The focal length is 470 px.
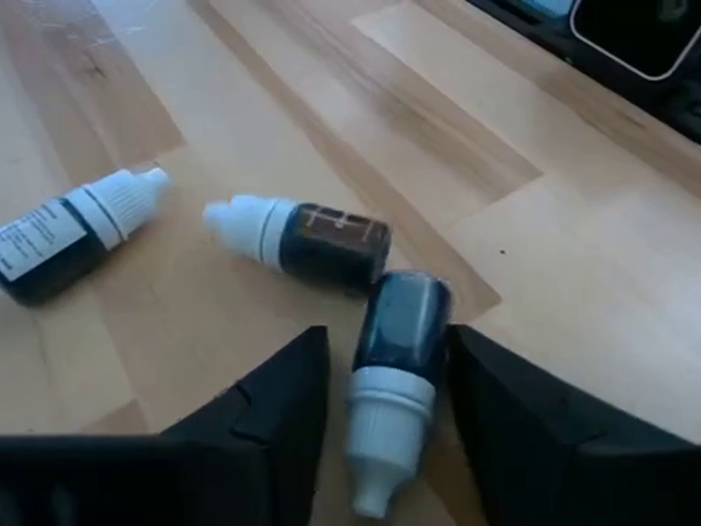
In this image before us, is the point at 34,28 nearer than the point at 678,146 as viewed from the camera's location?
No

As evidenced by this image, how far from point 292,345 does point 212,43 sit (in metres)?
0.124

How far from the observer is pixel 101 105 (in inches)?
5.79

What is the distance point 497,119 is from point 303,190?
0.064 m

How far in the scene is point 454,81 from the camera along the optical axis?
15.4cm

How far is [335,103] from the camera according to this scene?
14.8cm

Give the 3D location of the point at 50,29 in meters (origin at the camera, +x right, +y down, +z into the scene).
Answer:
(-0.109, -0.084, 0.170)

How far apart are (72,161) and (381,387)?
0.367 ft

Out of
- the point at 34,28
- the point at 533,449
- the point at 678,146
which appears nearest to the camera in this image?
the point at 533,449

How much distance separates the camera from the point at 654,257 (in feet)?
0.382

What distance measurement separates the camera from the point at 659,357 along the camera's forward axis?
10.2 cm

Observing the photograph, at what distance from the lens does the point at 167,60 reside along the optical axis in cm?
16.0

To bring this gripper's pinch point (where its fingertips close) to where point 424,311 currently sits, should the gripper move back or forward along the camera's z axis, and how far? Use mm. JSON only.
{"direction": "back", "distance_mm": 20}

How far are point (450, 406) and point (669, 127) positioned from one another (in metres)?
0.114

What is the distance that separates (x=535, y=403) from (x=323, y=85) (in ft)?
0.393

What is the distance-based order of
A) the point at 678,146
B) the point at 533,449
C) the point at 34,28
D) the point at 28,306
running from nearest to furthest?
1. the point at 533,449
2. the point at 28,306
3. the point at 678,146
4. the point at 34,28

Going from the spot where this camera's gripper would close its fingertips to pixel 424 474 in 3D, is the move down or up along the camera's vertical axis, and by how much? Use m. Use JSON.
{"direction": "down", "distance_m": 0.019}

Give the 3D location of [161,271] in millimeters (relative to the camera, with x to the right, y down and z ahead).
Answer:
(-46, 2, 113)

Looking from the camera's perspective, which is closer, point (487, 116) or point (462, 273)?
point (462, 273)

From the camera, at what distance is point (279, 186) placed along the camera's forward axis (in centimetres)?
12.9

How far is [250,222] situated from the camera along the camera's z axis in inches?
4.11

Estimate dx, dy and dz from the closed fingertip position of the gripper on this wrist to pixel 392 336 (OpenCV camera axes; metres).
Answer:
(-0.002, -0.007, -0.023)

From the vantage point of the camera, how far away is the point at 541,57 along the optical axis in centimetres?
16.1

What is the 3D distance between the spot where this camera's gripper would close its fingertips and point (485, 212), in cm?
4.5

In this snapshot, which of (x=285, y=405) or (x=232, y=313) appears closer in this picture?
(x=285, y=405)

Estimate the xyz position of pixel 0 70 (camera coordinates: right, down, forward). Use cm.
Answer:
(-11.7, -6.4, 15.7)
